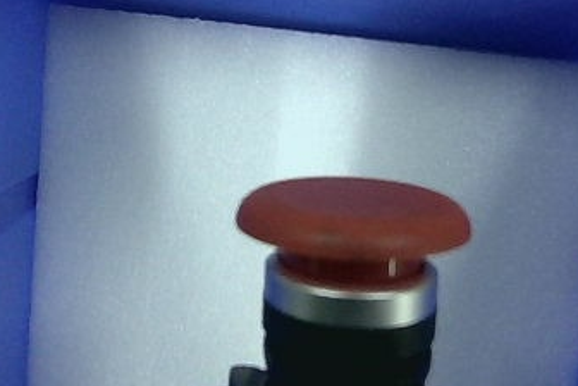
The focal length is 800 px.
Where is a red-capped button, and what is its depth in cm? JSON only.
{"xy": [341, 230], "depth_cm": 13.4}
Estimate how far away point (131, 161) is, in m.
0.247
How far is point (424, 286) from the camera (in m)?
0.137
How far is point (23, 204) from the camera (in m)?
0.237
